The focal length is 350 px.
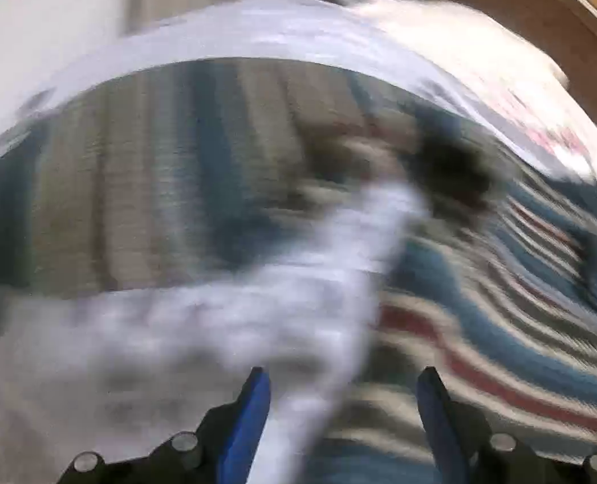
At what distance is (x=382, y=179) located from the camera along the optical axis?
196 millimetres

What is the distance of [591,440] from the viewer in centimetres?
15.1

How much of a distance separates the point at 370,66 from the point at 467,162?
180mm

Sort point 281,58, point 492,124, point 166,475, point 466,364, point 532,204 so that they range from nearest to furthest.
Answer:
point 166,475
point 466,364
point 281,58
point 532,204
point 492,124

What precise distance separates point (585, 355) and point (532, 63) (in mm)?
1355

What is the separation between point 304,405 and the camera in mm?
133

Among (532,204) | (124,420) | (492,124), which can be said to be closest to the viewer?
(124,420)

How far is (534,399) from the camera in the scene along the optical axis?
0.564ft

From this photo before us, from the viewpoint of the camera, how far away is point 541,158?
0.34m

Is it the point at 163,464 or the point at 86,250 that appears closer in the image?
the point at 163,464

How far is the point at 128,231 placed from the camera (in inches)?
5.48

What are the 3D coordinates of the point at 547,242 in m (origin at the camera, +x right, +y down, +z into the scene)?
(0.225, -0.007, 0.263)

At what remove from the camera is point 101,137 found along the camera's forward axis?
15.6 centimetres

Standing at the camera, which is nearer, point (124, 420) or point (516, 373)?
point (124, 420)

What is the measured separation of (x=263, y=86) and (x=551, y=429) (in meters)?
0.28

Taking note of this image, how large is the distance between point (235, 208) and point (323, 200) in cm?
4.7

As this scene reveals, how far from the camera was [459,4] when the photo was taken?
120.1cm

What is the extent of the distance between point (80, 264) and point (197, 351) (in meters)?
0.06

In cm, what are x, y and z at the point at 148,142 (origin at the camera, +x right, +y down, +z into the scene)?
(-7.6, -5.2, 16.0)

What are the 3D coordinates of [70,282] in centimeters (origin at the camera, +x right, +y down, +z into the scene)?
(-9.7, 1.3, 12.4)

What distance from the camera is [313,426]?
5.04 inches

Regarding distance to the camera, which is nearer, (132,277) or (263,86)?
(132,277)

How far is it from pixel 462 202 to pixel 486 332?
8.0 centimetres
